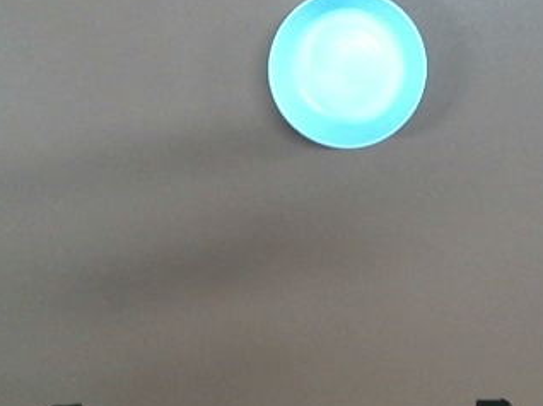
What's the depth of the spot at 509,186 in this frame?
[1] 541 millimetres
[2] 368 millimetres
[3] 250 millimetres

1

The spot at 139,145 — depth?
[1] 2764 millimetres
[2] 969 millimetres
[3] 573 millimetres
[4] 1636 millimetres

3

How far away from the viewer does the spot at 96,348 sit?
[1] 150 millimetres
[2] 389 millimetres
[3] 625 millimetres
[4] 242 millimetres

3

